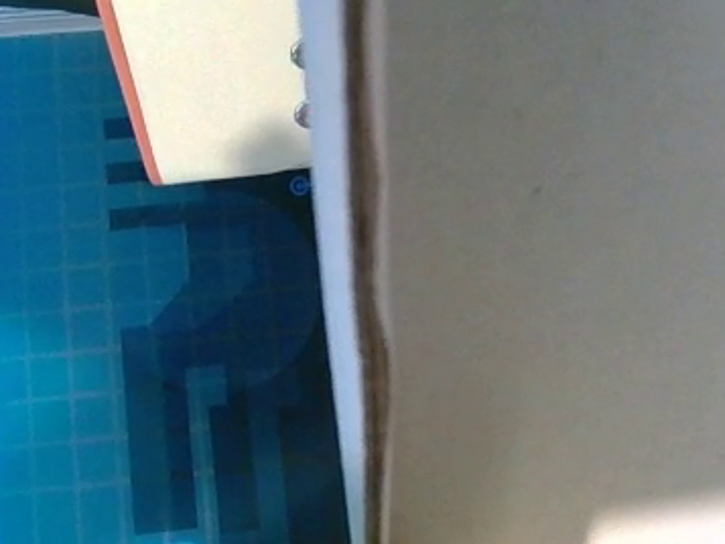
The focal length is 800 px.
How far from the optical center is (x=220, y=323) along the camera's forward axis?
0.691m

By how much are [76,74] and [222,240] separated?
207 millimetres

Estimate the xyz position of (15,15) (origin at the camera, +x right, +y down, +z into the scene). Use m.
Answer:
(-0.311, -0.229, 0.723)

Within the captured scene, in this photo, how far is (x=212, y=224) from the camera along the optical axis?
0.711m

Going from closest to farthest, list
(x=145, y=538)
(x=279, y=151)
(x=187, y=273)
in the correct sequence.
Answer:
(x=279, y=151)
(x=145, y=538)
(x=187, y=273)

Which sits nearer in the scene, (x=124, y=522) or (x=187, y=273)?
(x=124, y=522)

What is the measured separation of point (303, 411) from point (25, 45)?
42.0 cm

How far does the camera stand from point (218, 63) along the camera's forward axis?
30.2cm

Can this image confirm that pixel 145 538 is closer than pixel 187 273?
Yes

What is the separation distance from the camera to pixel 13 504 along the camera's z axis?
64.3 centimetres

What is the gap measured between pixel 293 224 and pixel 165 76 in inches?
16.40

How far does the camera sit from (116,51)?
0.958 feet

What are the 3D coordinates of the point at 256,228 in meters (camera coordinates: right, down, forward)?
(-0.094, -0.038, 0.713)

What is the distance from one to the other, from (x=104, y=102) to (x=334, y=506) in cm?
41.5

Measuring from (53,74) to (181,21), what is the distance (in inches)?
19.97

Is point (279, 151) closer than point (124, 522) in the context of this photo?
Yes

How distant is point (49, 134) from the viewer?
2.361 feet

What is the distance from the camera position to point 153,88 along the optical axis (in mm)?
305

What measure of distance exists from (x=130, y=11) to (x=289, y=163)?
0.325ft

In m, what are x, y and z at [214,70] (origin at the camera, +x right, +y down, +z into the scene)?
(-0.056, -0.076, 0.303)

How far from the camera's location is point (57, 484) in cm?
64.9

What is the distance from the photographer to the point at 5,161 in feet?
2.333

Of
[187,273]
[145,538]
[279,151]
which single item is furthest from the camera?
[187,273]
